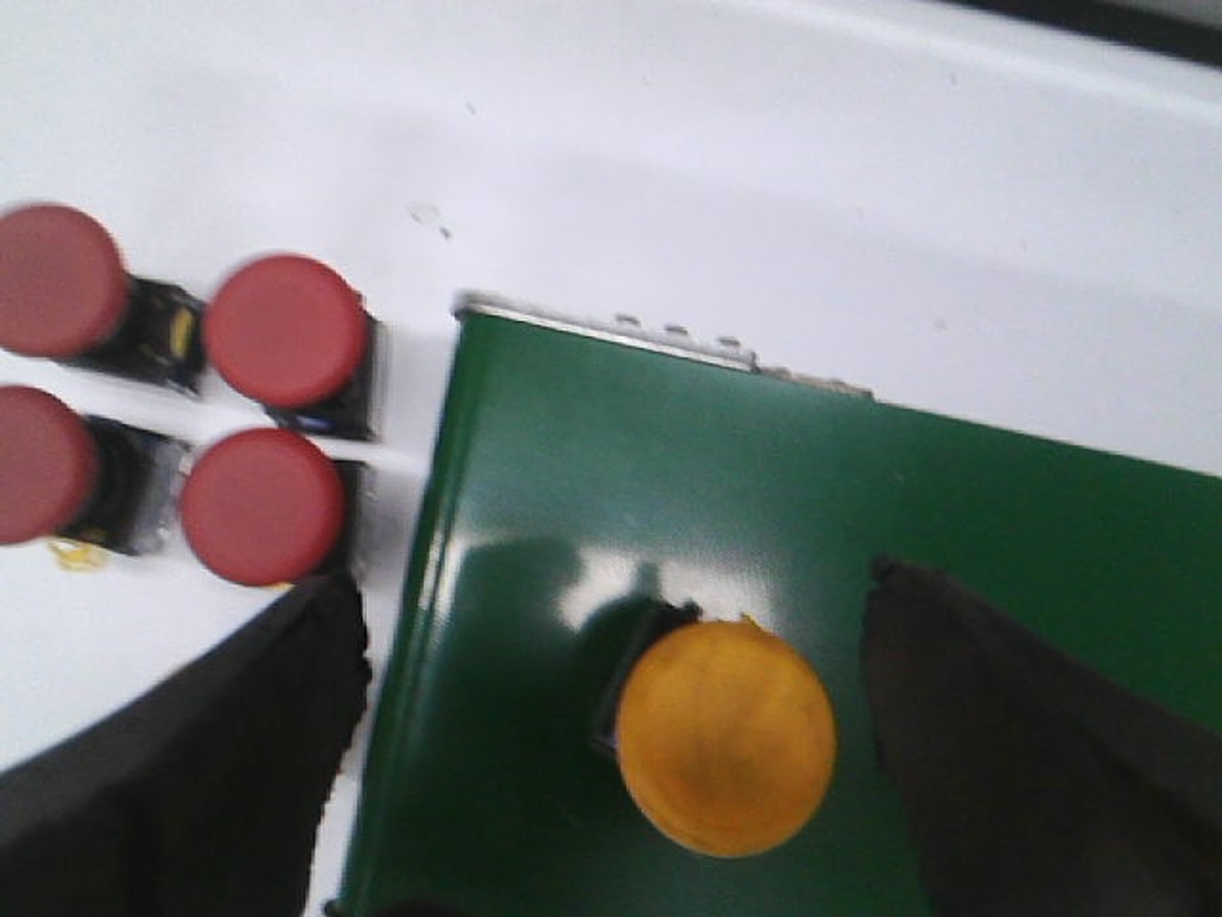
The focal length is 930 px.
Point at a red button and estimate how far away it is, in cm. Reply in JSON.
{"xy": [62, 266], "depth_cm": 23.0}
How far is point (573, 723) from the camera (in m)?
0.231
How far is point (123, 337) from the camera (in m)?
0.257
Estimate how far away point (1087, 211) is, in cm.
34.1
